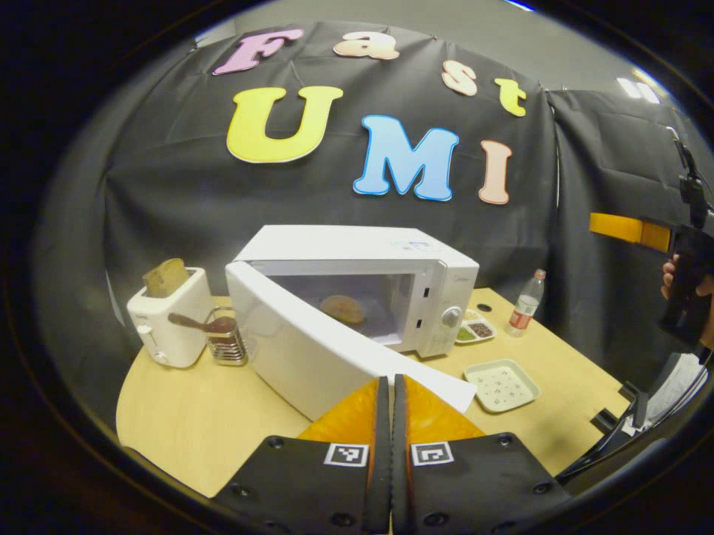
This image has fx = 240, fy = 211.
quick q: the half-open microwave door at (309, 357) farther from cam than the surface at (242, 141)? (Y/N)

N

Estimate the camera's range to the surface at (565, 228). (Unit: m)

0.733m, roughly.

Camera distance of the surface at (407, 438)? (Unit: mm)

Looks like 70mm.

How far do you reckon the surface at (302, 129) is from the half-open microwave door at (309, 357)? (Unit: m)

That's roughly 0.692m.

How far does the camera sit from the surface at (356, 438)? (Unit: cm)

Its depth is about 7.3cm.

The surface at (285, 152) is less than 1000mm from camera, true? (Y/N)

Y

